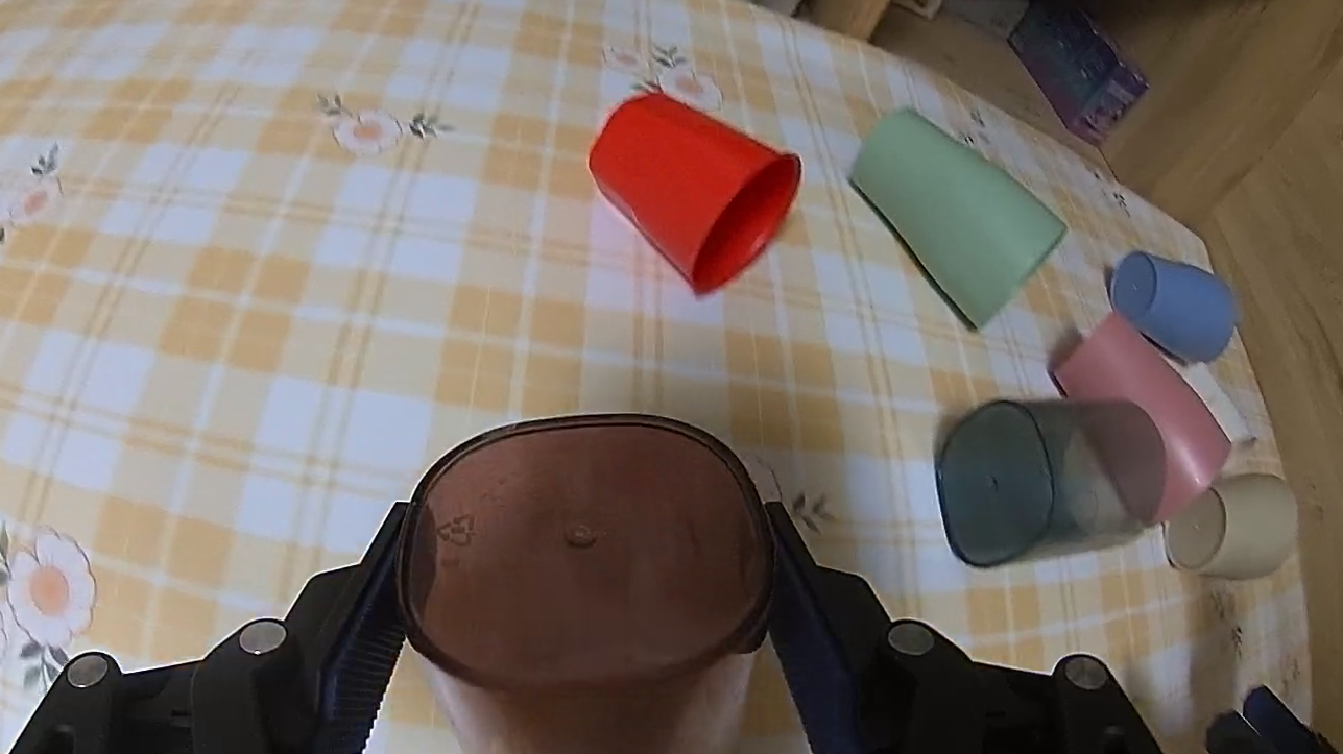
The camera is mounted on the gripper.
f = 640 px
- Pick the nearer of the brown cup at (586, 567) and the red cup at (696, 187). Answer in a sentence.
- Weighing the brown cup at (586, 567) against the red cup at (696, 187) for camera distance, the nearer is the brown cup.
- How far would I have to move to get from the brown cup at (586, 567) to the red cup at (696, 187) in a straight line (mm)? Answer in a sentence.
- The actual distance between the brown cup at (586, 567) and the red cup at (696, 187) is close to 157 millimetres.
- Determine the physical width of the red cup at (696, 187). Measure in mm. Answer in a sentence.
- The real-world width of the red cup at (696, 187) is close to 53 millimetres.
